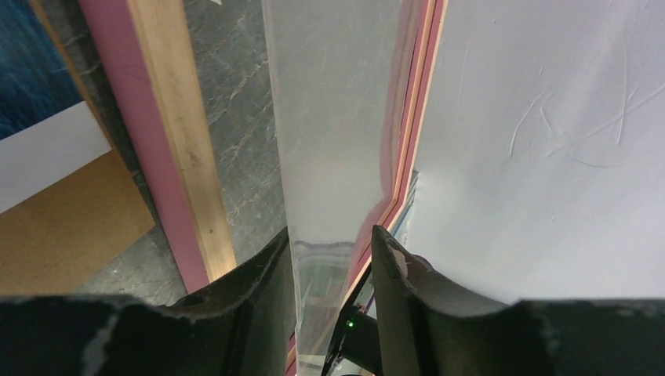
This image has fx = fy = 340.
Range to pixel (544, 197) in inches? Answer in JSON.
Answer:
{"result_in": 21.0}
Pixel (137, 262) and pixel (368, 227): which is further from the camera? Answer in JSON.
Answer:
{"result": "pixel (368, 227)"}
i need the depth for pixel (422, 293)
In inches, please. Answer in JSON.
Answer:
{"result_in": 3.0}
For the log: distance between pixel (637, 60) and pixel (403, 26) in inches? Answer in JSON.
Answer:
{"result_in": 11.3}
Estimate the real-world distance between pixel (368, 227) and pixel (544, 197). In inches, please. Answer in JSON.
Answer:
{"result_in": 12.2}
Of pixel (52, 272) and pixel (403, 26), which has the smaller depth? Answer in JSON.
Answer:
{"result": "pixel (52, 272)"}
